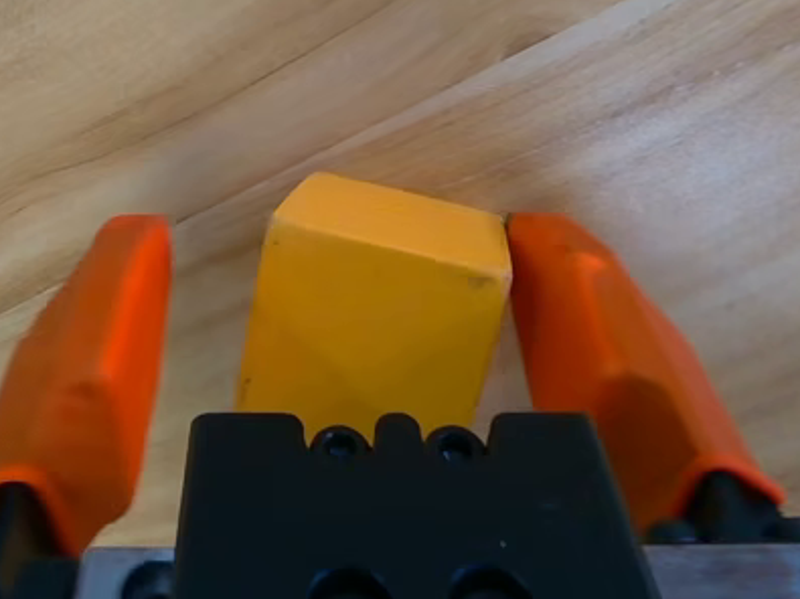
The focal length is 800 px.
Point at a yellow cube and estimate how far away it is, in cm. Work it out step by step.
Pixel: (379, 302)
Edge pixels: (256, 292), (493, 346)
Size in the image = √((493 - 256)² + (346 - 292)²) = 243 px
True size ≈ 3.8 cm
Depth = focal length · true size / size in the image = 800 · 3.8 / 243 = 12.5 cm
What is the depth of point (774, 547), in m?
0.077
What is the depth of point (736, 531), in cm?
8.6
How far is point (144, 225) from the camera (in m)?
0.135
